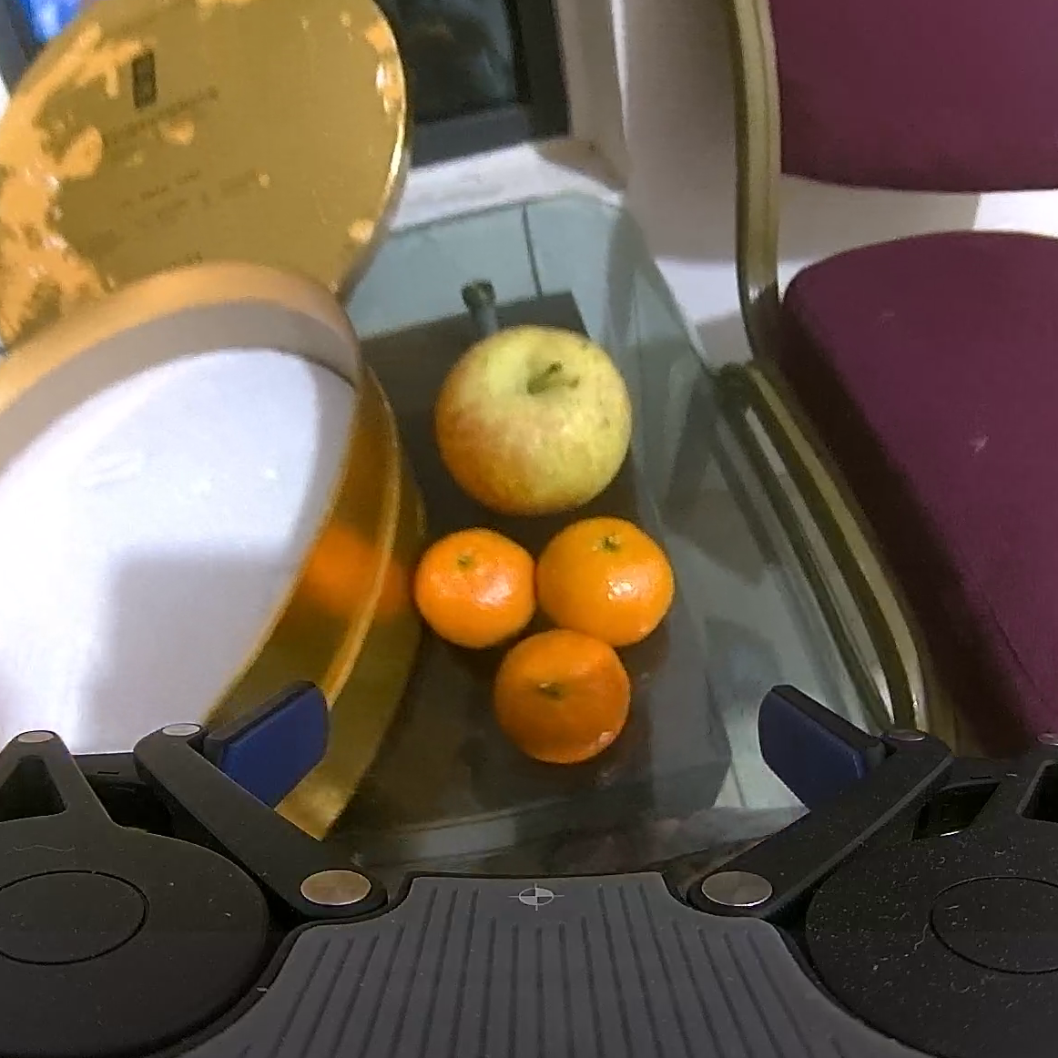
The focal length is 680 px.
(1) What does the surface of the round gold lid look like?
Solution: It is shiny gold with irregular lighter patches and some faint, dark printing.
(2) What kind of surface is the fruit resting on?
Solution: The fruit is sitting on a dark, flat surface at a see-through glass table.
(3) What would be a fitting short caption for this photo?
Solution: Fruit beside an open gold tin
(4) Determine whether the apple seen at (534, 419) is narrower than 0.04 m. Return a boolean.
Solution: false
